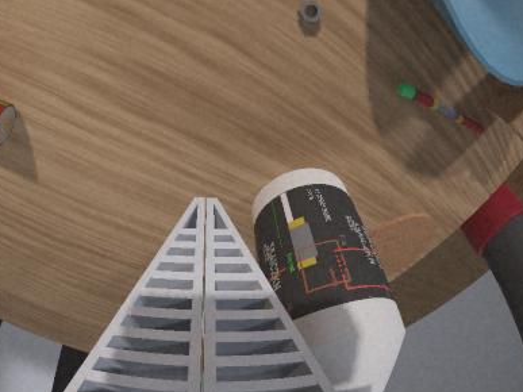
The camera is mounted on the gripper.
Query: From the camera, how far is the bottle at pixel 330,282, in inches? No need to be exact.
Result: about 5 inches
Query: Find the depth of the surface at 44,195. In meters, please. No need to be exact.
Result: about 0.16 meters
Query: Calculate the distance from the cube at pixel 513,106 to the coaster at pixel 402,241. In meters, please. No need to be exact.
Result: about 0.16 meters
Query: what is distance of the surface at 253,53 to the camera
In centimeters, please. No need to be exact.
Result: about 12 centimeters
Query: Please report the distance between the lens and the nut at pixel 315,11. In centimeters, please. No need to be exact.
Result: about 11 centimeters
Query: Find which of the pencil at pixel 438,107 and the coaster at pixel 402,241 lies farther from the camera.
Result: the coaster
